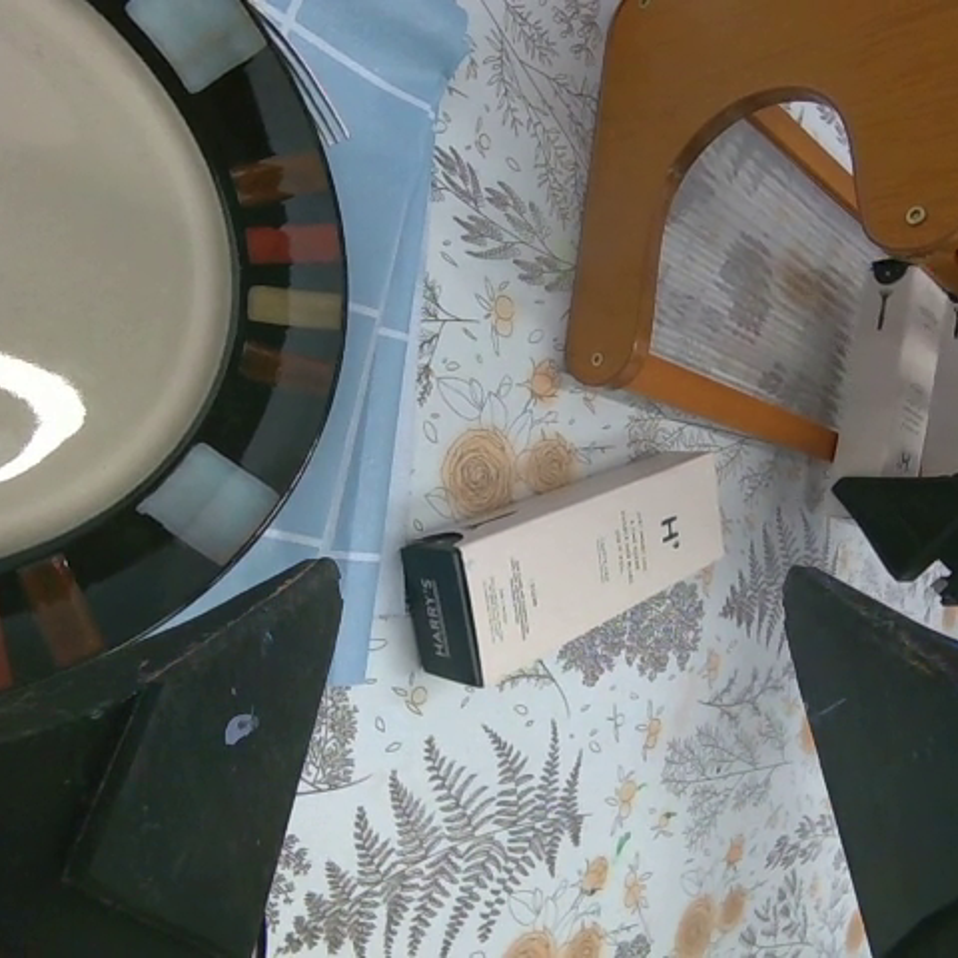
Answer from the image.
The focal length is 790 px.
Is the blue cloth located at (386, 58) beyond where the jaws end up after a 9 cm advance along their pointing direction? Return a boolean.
True

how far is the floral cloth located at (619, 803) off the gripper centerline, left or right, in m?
Right: 0.028 m

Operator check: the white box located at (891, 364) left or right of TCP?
Right

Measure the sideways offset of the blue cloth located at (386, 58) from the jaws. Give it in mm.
Left: 64 mm

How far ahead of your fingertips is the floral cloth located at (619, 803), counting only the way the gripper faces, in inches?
About 2.1 in

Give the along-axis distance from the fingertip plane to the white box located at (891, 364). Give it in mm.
About 289 mm

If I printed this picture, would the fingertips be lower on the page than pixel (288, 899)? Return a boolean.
False

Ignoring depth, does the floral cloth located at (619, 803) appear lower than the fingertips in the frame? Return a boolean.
True

